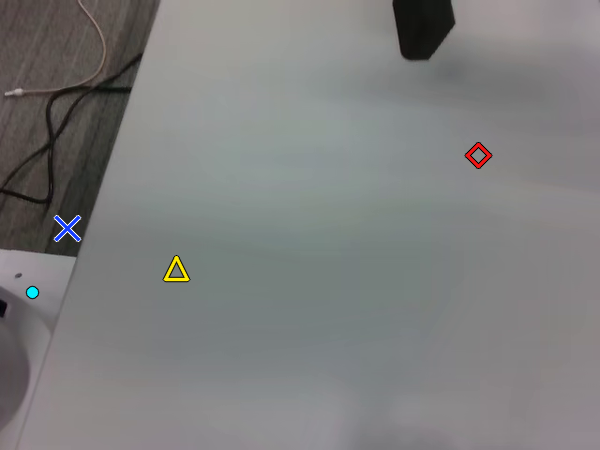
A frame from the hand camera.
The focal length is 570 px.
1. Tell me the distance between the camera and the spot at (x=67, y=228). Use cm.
98.9
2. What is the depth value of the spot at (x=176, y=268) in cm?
23.7
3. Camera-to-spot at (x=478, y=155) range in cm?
25.2
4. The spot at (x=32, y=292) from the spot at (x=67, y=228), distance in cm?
24.5
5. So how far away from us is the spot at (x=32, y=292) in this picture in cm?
76.4
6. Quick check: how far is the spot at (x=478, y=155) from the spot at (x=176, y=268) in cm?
14.0
